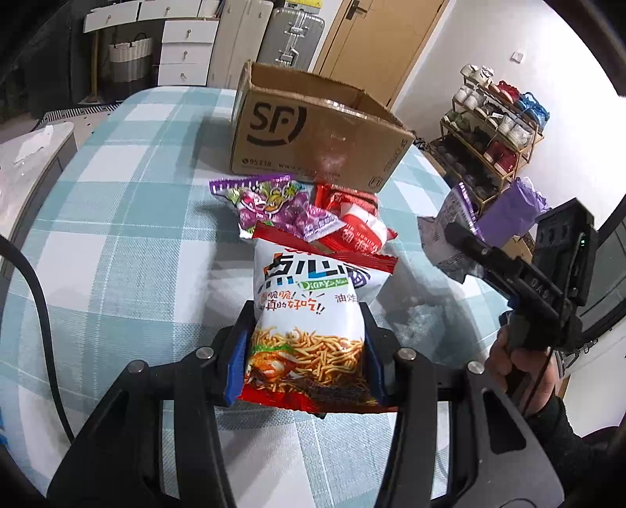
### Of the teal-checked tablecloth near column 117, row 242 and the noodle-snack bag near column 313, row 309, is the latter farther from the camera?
No.

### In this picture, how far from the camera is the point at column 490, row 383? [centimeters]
5.3 centimeters, roughly.

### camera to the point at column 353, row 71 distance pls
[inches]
Around 89.1 inches.

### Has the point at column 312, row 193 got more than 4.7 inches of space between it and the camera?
Yes.

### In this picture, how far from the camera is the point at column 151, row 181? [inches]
The camera is 8.6 inches from the point at column 151, row 181.

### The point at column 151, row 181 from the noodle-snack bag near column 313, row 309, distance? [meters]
Just about 0.238 meters.

